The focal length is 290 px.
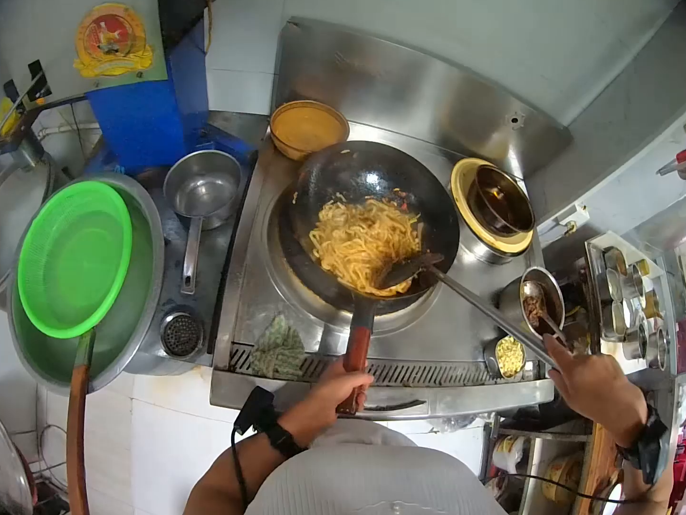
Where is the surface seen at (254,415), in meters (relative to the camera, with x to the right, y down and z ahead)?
(-0.115, 0.201, 0.324)

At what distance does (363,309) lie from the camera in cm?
46.2

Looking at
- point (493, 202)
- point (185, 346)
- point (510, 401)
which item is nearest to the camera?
point (185, 346)

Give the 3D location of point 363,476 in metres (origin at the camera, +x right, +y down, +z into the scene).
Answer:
(0.019, 0.195, 0.208)

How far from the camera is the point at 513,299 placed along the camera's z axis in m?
0.71

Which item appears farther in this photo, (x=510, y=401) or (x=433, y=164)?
(x=433, y=164)

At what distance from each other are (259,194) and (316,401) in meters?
0.48

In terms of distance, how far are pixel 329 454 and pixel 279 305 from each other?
373mm

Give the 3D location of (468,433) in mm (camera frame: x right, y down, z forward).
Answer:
(677, 927, 1243)

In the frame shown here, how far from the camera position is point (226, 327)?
516mm

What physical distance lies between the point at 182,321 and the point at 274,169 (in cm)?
42.4

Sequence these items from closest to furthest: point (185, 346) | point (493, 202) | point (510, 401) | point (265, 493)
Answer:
point (265, 493) < point (185, 346) < point (510, 401) < point (493, 202)

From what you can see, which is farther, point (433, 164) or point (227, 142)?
point (433, 164)

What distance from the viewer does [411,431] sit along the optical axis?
3.801ft

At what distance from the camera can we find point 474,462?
119.4 cm

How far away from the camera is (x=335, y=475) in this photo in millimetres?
209

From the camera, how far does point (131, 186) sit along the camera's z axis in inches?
17.46

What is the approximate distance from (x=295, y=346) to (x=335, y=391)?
204mm

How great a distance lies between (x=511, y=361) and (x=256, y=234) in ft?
2.23

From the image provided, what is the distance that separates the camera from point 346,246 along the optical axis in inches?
21.45

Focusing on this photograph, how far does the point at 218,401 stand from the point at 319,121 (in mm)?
702

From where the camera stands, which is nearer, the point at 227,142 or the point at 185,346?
the point at 185,346

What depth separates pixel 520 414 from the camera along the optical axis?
40.55 inches
